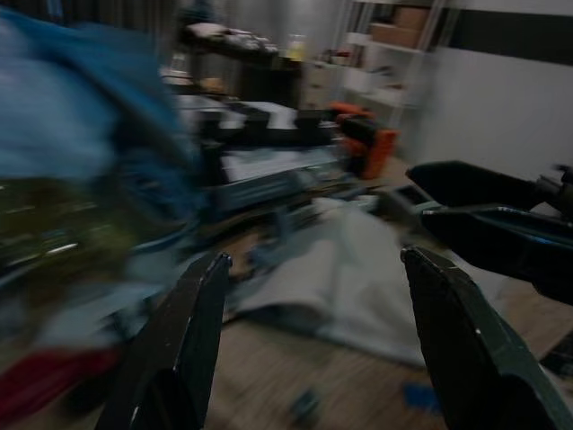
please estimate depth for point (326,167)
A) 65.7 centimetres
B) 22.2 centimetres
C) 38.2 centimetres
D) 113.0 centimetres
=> C
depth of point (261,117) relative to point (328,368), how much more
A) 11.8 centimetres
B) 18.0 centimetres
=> B
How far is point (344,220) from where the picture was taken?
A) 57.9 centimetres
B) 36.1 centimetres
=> B
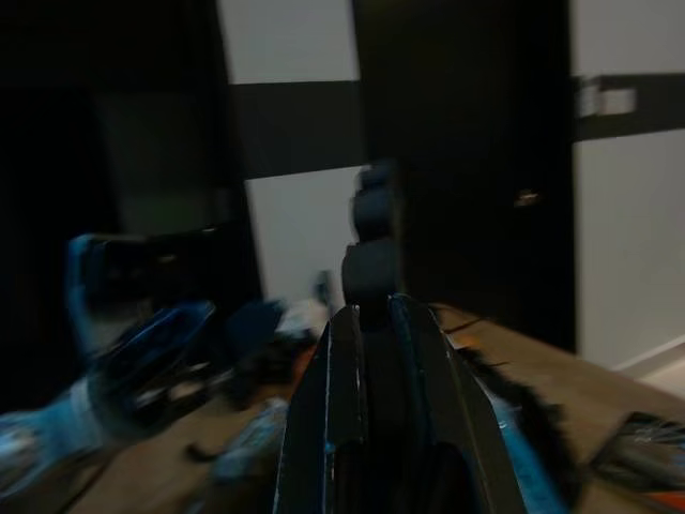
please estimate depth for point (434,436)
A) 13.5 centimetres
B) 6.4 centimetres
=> B
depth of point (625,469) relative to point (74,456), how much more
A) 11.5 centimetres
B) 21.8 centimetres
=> A
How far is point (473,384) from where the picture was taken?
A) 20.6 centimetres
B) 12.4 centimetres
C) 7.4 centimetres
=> C
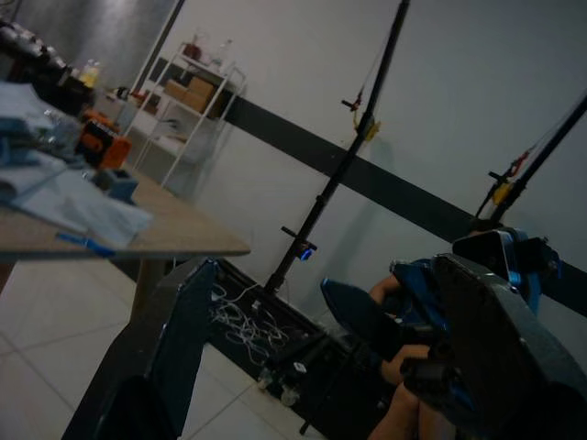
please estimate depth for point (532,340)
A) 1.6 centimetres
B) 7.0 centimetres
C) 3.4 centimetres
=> B
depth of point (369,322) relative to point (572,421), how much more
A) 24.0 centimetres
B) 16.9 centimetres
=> B
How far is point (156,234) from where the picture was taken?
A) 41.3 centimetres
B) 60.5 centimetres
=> B
